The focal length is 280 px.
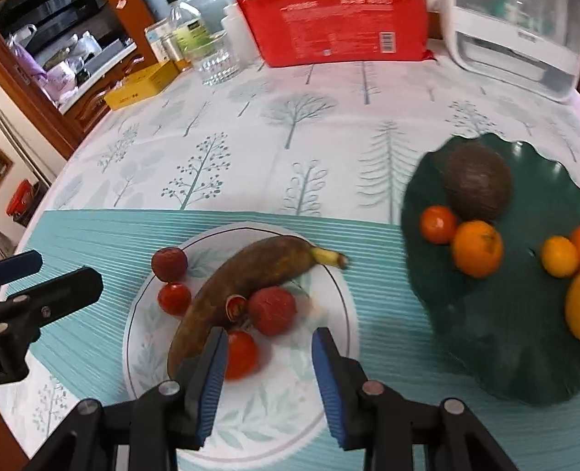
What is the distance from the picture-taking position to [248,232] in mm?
245

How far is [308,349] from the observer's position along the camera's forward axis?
0.591 ft

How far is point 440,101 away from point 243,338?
35.8 cm

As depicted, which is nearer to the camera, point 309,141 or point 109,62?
point 309,141

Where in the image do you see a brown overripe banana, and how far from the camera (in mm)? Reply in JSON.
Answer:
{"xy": [241, 281], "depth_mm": 186}

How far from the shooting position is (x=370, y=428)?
61mm

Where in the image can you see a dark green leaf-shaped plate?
(511, 359)

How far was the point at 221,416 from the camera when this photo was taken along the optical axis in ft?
0.538

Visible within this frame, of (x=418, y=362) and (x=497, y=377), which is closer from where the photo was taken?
(x=497, y=377)

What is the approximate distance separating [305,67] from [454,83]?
23.9 cm

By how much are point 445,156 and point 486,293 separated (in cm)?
12.1

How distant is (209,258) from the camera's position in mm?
240

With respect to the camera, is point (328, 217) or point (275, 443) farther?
point (328, 217)

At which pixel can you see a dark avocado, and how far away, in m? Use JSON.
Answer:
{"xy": [477, 181], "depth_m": 0.162}

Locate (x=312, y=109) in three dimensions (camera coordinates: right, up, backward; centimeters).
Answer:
(3.1, 16.0, -33.0)

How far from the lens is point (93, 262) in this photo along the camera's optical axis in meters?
0.278

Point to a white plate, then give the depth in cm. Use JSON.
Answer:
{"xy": [269, 423], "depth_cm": 15.6}

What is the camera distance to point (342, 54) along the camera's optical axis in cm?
38.3

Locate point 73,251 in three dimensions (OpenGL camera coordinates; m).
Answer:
(-0.294, -0.015, -0.300)

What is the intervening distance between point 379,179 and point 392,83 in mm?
199

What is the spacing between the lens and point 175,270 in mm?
220
